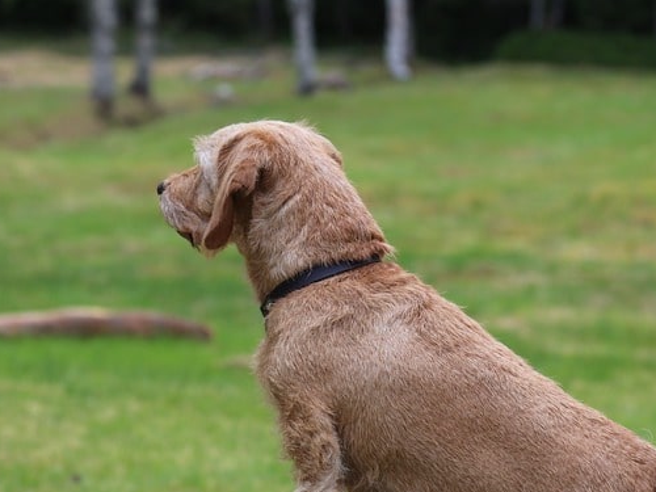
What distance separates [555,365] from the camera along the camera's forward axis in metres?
16.7

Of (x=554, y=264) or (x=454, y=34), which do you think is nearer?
(x=554, y=264)

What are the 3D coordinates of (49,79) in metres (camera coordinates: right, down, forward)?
(-9.20, -5.49, 46.32)

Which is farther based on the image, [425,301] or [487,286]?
[487,286]

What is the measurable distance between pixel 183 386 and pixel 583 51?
39.8 meters

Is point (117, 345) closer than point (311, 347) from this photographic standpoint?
No

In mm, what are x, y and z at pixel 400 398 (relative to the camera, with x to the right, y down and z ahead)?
(264, 553, 4976)

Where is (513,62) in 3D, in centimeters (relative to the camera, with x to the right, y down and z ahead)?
(711, -702, 5274)

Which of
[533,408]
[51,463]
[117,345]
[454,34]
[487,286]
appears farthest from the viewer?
[454,34]

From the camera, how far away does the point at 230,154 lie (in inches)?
208

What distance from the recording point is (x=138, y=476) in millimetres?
12176

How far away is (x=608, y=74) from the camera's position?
4911cm

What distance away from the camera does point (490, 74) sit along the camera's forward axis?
48.8 m

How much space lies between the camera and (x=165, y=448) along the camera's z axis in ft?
42.5

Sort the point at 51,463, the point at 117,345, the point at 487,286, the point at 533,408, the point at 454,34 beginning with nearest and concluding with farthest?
the point at 533,408, the point at 51,463, the point at 117,345, the point at 487,286, the point at 454,34

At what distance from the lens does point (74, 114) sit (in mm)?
38890

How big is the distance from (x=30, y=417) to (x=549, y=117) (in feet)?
92.6

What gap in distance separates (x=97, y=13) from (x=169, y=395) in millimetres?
24374

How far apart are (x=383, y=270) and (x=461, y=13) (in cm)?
5899

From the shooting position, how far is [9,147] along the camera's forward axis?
3461 cm

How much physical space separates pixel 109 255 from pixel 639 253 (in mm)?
9277

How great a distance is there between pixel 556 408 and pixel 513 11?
2322 inches

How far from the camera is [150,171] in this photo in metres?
30.6
